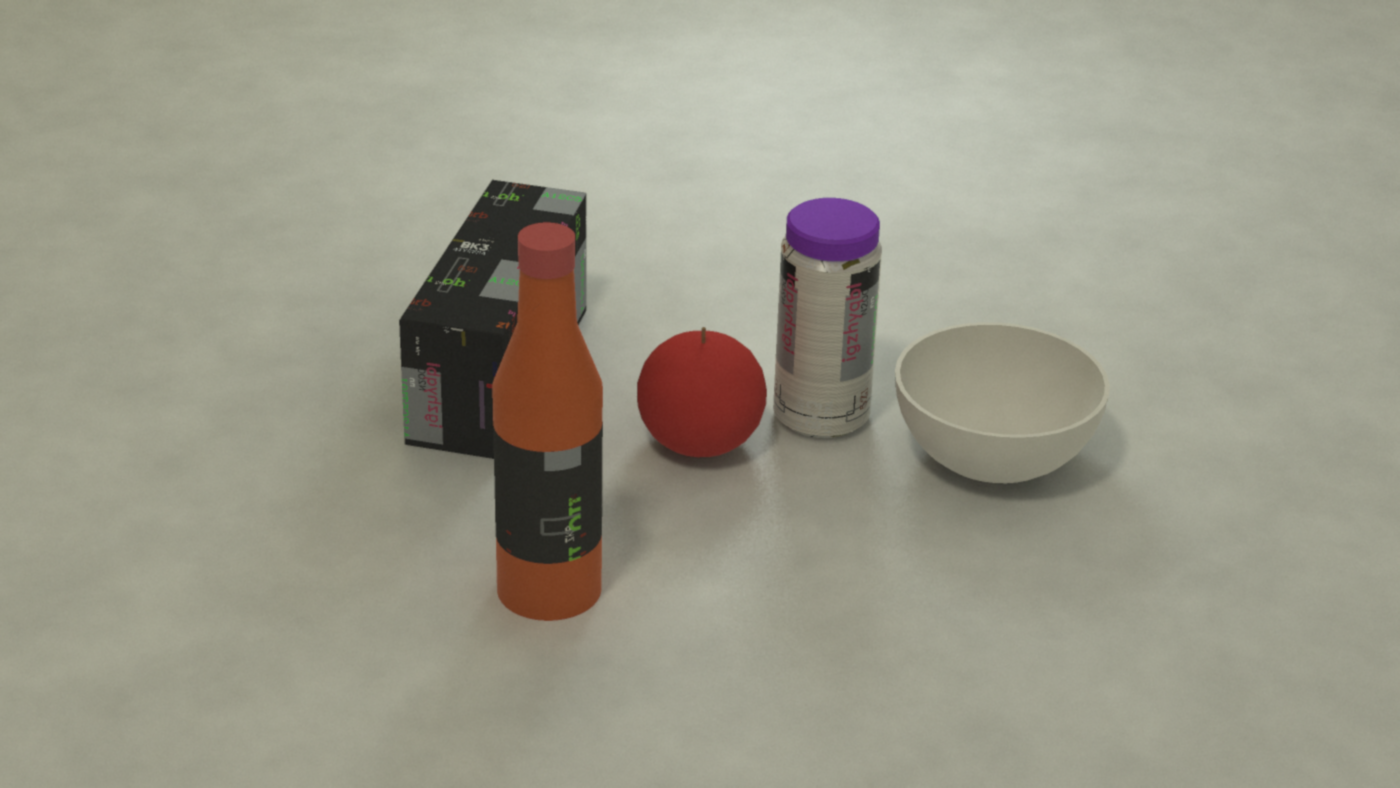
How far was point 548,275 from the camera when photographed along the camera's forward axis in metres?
1.34

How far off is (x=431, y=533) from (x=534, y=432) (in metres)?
0.16

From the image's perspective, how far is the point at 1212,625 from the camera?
4.780ft

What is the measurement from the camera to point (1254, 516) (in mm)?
1548

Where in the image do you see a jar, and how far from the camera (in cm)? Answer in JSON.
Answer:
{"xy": [827, 317], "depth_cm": 155.3}

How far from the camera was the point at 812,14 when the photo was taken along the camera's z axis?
214.1 cm

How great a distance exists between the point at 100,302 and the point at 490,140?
349mm

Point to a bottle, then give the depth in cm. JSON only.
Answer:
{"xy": [548, 442], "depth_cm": 137.9}

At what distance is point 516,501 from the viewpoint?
1.41 metres

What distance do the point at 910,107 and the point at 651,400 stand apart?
537 mm

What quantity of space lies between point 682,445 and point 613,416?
8.0 cm

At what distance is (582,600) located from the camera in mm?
1447

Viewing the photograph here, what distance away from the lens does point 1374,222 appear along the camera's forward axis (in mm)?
1862

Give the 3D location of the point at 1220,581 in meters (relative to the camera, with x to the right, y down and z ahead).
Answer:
(0.303, 0.109, 1.492)

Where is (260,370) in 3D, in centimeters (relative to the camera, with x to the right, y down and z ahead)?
(-28.4, -1.5, 165.7)

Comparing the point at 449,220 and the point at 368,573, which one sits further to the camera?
the point at 449,220

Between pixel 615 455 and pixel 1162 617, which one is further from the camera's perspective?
pixel 615 455

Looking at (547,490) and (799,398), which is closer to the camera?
(547,490)

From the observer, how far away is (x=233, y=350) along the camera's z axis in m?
1.68
